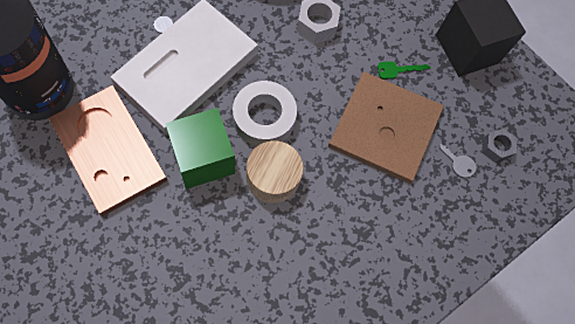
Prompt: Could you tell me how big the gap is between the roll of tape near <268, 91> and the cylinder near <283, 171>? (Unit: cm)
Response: 0.6

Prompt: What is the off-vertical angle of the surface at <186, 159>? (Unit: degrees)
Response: 90

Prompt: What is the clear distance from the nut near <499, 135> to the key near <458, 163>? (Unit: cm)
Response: 1.3

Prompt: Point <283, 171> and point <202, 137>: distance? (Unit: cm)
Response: 7.6

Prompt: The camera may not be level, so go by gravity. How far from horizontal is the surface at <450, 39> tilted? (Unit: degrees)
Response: 90

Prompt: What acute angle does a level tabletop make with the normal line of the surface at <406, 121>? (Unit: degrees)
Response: 90

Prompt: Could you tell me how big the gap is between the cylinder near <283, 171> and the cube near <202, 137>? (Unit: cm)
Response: 1.1

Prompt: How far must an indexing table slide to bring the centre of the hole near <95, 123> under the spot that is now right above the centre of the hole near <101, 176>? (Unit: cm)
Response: 5.3

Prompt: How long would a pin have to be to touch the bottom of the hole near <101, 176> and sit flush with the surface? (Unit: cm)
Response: 0.6

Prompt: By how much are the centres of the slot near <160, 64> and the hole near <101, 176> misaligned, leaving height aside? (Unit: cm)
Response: 12.2

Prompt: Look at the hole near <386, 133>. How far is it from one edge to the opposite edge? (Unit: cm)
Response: 1.5

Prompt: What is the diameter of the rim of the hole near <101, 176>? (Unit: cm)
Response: 1.3

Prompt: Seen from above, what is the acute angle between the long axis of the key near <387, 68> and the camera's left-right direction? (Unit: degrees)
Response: 6

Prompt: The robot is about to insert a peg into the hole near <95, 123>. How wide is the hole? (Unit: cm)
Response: 3.4

